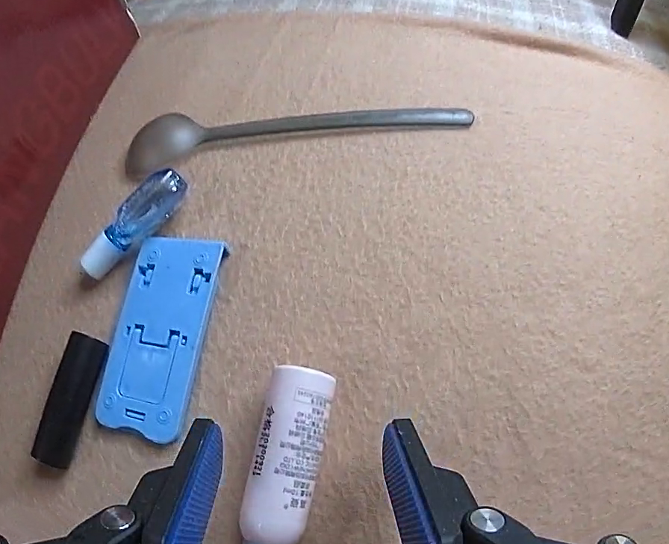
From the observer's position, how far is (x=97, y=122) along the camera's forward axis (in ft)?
0.765

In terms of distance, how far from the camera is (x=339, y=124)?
200mm

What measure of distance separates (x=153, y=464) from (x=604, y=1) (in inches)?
15.03

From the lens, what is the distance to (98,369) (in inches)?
6.19

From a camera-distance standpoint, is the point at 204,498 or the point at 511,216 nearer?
the point at 204,498

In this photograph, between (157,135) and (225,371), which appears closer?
(225,371)

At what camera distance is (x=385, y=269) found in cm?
16.9

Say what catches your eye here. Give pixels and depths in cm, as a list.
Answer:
- pink tube [287,458]: 12.4 cm
- desk [559,354]: 14.7 cm

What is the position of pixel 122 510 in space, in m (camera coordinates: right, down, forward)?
(-0.040, 0.044, 0.072)

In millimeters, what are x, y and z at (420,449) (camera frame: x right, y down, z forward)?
(21, 41, 100)

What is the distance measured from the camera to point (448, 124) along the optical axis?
197 millimetres

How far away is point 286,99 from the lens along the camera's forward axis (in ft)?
0.712

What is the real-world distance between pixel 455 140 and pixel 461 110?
18 mm

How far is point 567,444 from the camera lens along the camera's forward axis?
13.3cm

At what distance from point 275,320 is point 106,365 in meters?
0.068

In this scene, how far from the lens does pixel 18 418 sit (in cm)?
15.7

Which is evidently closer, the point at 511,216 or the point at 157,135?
the point at 511,216

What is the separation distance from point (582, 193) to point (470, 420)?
108 mm
